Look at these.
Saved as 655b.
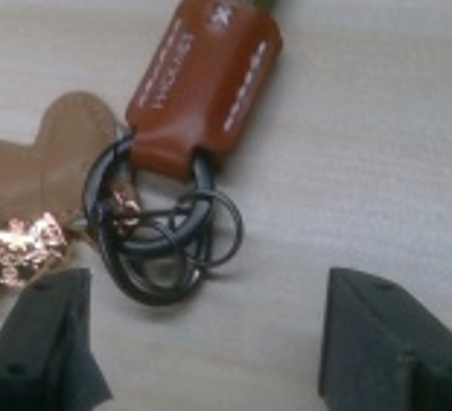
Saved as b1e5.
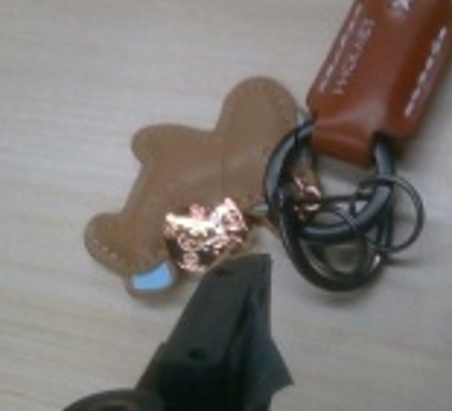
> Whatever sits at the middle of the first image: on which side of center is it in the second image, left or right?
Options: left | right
right
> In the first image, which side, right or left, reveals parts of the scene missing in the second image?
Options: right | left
right
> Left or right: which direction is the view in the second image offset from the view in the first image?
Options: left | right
left
